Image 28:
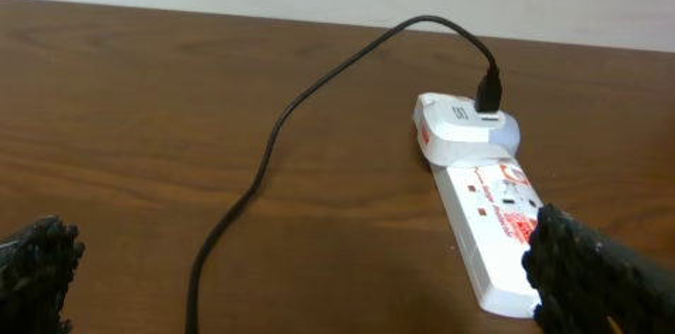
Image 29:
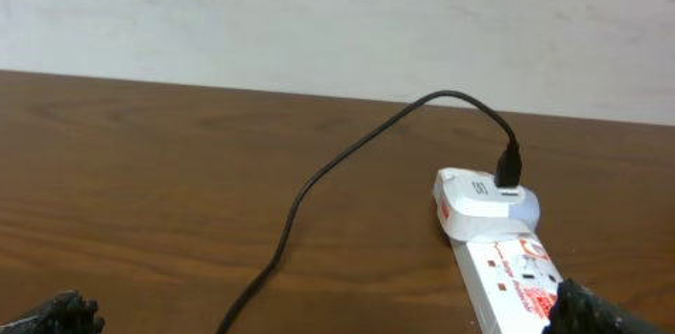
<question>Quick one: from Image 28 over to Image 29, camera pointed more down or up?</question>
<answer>Up.</answer>
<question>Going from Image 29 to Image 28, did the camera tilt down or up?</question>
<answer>Down.</answer>
